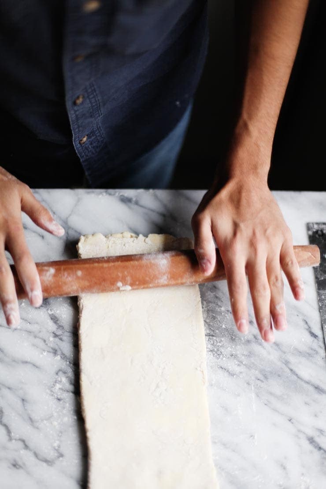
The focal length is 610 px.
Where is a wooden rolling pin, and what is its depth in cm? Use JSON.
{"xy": [133, 272], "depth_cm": 67.7}
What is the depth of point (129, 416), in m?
0.651
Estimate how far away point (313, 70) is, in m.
0.992
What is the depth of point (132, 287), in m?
0.684
